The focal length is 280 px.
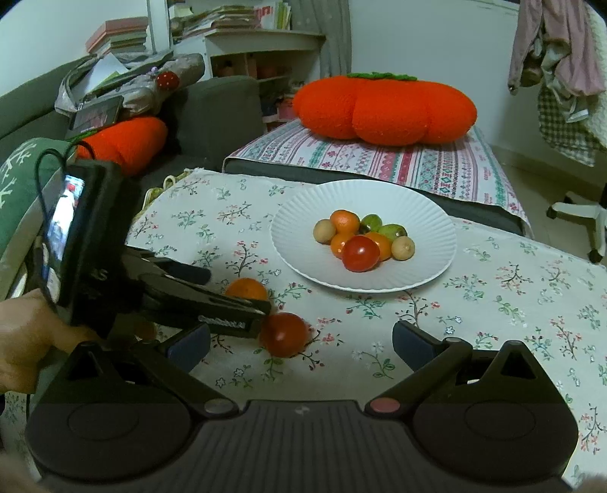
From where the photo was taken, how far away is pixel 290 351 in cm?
22.8

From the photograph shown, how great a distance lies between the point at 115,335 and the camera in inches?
6.33

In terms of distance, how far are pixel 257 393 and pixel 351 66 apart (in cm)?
202.2

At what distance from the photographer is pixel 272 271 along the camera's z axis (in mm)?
322

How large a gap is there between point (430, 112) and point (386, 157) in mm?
108

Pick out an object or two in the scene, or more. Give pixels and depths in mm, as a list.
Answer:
- red tomato [283,334]: 229 mm
- white plate [304,212]: 358 mm

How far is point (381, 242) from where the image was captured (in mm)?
299

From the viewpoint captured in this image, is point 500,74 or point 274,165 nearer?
point 274,165

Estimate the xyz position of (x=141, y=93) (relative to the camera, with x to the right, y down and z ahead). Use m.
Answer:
(-0.337, -0.348, 0.450)

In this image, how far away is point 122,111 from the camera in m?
0.455

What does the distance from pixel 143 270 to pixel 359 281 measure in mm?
187

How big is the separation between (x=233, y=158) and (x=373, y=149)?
0.261 metres

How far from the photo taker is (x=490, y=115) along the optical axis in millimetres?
1295

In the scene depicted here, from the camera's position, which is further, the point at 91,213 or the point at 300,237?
the point at 300,237

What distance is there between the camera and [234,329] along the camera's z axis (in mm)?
180

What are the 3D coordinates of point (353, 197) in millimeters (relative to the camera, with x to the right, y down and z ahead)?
(72, -85, 382)

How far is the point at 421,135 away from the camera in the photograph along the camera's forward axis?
1.278 ft

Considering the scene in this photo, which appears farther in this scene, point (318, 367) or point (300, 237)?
point (300, 237)
